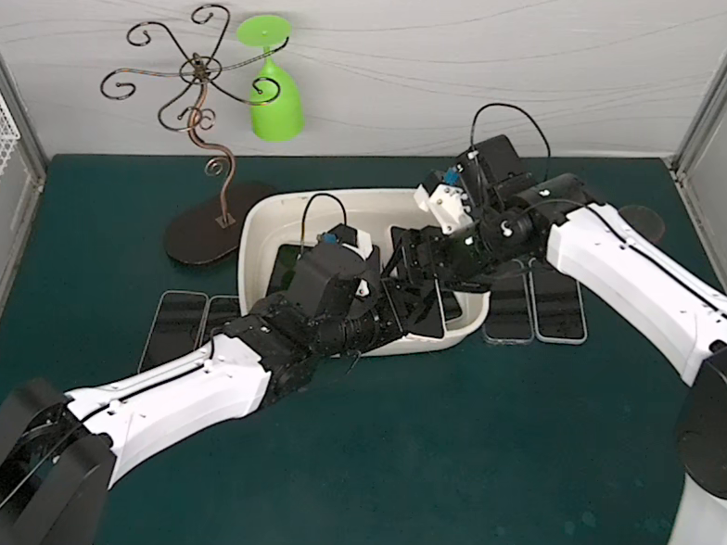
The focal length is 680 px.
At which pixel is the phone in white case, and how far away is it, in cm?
(513, 323), 101.3 cm
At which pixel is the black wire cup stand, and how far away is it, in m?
(206, 68), 0.917 m
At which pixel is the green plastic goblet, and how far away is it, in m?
(277, 108), 1.012 m
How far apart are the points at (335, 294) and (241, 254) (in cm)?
38.1
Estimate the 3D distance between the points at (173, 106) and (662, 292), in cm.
59.9
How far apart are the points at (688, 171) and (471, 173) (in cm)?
73.8
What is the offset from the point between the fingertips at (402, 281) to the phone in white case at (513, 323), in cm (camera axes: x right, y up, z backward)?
17.8, -7.5, -14.0
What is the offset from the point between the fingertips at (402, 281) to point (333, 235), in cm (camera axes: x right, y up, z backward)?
-8.9, 6.0, 7.7
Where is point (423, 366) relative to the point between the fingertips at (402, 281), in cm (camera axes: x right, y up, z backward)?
4.0, -13.3, -11.3
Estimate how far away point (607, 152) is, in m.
1.24
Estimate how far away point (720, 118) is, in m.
1.16
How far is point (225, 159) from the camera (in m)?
1.04
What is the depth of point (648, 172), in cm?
123.4
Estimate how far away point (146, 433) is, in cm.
49.4
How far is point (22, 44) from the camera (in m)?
1.05
